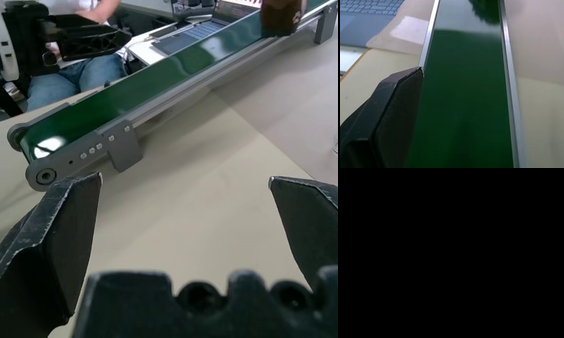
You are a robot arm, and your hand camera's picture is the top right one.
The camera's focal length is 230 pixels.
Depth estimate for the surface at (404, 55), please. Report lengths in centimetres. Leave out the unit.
34.0
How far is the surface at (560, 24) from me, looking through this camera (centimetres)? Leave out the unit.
35.3
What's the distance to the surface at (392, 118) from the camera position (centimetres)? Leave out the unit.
7.2
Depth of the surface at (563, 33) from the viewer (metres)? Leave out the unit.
0.338
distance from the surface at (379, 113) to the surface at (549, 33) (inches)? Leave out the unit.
13.0
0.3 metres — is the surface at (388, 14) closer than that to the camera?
no
